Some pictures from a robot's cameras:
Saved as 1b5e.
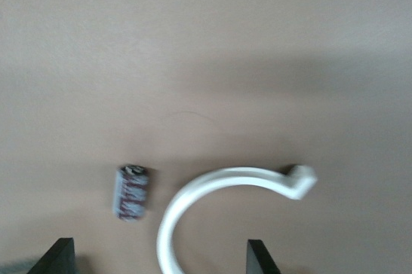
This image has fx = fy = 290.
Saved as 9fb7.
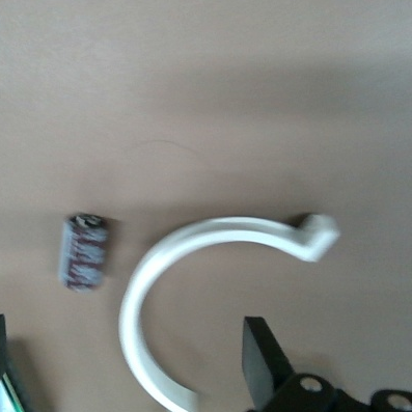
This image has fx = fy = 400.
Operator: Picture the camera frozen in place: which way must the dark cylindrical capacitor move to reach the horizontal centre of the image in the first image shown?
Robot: right
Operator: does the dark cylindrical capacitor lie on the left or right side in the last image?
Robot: left
